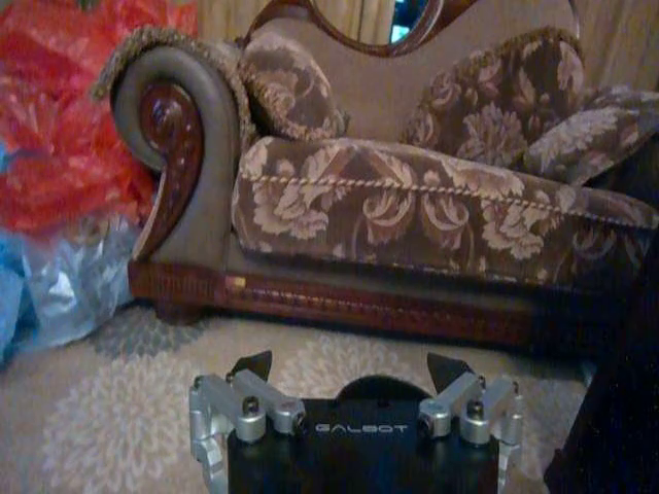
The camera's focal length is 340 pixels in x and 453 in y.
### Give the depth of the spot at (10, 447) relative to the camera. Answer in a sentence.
The camera is separated from the spot at (10, 447) by 66.3 cm.

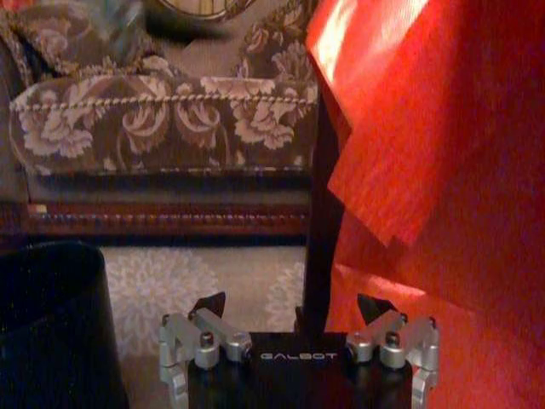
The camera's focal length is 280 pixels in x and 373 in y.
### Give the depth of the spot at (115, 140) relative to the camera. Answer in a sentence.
The camera is separated from the spot at (115, 140) by 81.5 cm.

